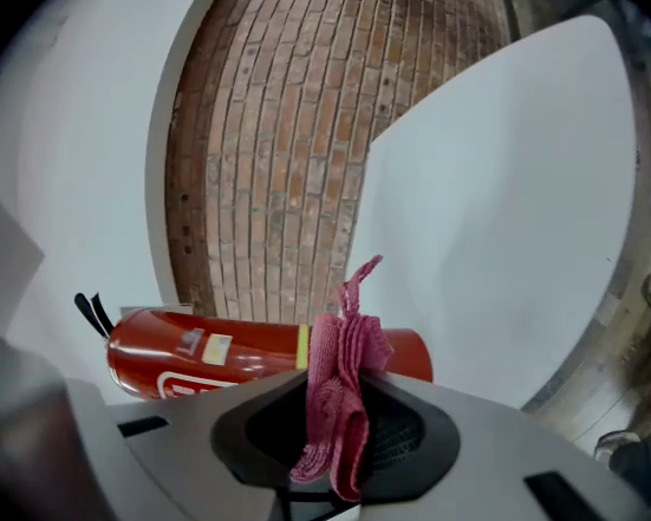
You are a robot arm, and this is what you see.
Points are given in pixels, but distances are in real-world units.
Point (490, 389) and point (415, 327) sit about 126 mm from each other.
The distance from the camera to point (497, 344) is 97 mm.
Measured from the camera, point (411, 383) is 68 mm away.
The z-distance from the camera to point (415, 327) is 213 mm.
